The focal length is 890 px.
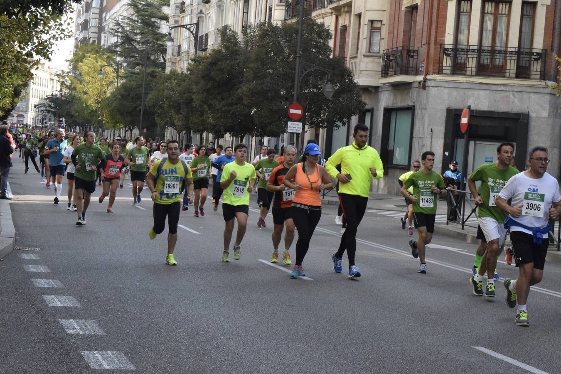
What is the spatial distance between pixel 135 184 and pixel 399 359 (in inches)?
657

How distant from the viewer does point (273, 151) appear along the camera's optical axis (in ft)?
60.8

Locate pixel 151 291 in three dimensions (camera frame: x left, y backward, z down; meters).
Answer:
(1.33, -9.17, 1.08)

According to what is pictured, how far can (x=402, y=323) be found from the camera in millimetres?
8086

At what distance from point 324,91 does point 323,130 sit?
1259cm

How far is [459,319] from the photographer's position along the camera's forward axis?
336 inches

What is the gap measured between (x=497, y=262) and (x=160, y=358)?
10014 mm

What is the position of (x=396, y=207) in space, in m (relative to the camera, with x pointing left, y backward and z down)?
(-3.79, -29.14, 0.66)

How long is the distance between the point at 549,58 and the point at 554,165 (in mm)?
3929

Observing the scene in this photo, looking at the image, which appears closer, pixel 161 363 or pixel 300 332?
pixel 161 363

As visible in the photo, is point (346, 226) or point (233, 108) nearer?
point (346, 226)

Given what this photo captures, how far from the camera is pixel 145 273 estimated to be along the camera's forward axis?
10586 mm

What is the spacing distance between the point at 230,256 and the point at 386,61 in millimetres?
25097

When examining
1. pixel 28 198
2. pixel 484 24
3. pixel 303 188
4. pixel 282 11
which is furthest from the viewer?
pixel 282 11

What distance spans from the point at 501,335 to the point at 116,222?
1091 centimetres

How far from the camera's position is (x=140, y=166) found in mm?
22516

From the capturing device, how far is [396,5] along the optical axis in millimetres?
37031

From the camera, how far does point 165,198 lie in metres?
11.9

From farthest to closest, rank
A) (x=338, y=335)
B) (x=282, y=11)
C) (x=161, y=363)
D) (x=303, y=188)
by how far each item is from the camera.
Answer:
(x=282, y=11) → (x=303, y=188) → (x=338, y=335) → (x=161, y=363)

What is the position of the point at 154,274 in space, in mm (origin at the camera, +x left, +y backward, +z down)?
(1484, -10516, 1029)

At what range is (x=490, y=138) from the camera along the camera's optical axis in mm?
33344

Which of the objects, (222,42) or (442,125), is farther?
(222,42)

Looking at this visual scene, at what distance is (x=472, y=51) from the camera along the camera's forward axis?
3284 cm
